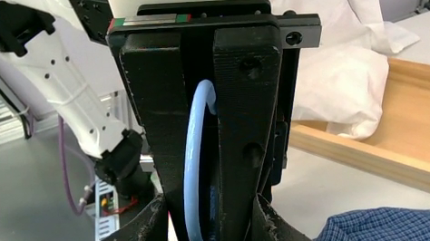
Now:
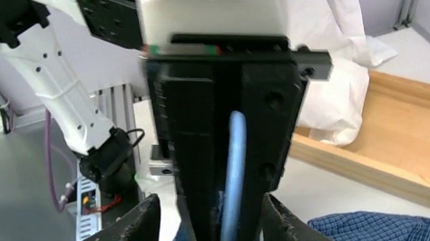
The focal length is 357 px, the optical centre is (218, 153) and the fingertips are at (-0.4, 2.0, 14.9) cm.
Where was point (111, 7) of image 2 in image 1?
[102, 9]
